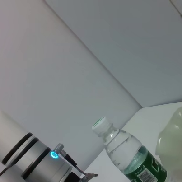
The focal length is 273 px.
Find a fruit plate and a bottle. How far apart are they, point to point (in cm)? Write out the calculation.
Fruit plate: pixel (181, 149), depth ≈ 52.5 cm
Bottle: pixel (138, 167), depth ≈ 45.2 cm
Gap across the image ≈ 9.0 cm
Depth gap = 52.5 - 45.2 = 7.3 cm
Straight-line distance = √(gap across the image² + depth gap²) = √(9.0² + 7.3²) = 11.6 cm
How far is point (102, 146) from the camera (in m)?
0.93
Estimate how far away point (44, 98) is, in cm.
86.6
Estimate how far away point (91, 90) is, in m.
0.92
